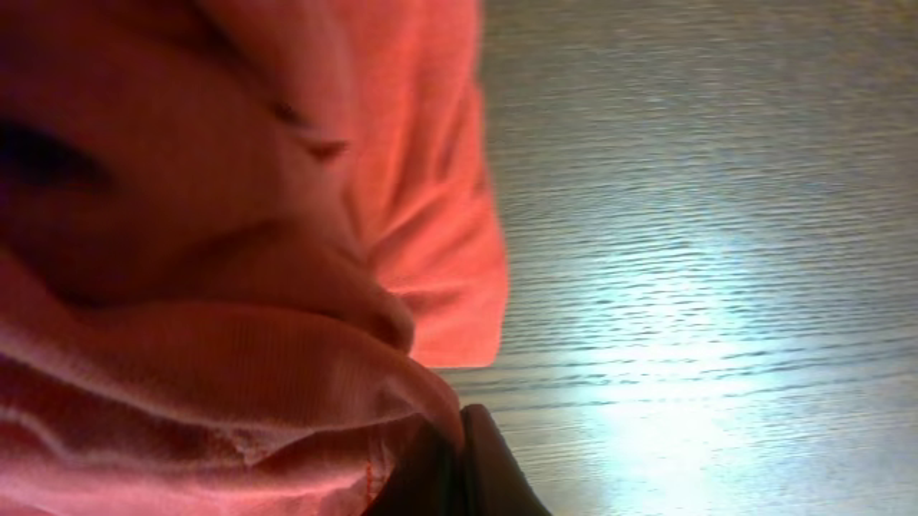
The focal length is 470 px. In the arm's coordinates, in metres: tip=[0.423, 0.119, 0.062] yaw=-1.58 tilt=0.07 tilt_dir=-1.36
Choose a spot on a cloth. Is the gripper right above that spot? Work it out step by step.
Cloth: pixel (247, 191)
Going straight down, the gripper lands at: (442, 289)
Gap right in the image: about -0.048 m
Gap up in the image: about 0.038 m
Image right, in the arm's axes = (cos(yaw), sin(yaw)) = (cos(-1.58), sin(-1.58)) = (-0.009, -1.000)
Image up, in the arm's axes = (-sin(yaw), cos(yaw)) = (1.000, -0.009)
Move = gap right * image right + gap up * image up = -0.048 * (-0.009, -1.000) + 0.038 * (1.000, -0.009) = (0.038, 0.048) m
New position = tip + move = (0.423, 0.119) + (0.038, 0.048) = (0.461, 0.167) m
Distance to move = sqrt(0.038^2 + 0.048^2) = 0.061 m
Lined up (within 0.02 m)? 0.061 >= 0.02, so no
